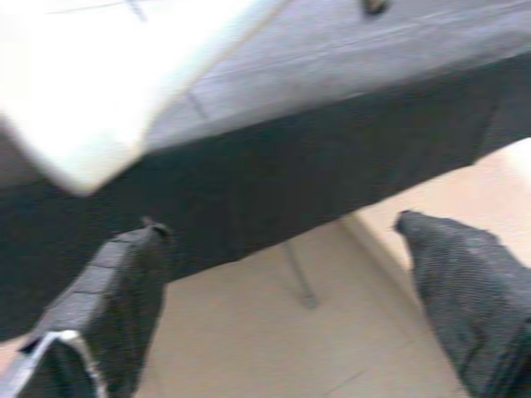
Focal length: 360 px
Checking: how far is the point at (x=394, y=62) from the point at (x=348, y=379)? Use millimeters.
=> Around 741 millimeters.
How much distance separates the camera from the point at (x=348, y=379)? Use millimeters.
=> Roughly 809 millimeters.
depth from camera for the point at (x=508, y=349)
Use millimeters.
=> That's 63 millimeters.
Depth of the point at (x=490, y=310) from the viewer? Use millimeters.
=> Looks like 68 millimeters.
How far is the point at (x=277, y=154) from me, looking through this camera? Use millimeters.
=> Its depth is about 250 millimeters.
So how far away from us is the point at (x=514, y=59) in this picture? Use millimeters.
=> I'd say 298 millimeters.
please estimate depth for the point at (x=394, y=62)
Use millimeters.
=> Maybe 287 millimeters.
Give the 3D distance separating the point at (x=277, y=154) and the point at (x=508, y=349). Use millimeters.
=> Estimated: 199 millimeters.
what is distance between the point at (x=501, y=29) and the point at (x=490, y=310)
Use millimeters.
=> Straight line: 370 millimeters.
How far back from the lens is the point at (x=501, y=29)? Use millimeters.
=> Its depth is about 337 millimeters.
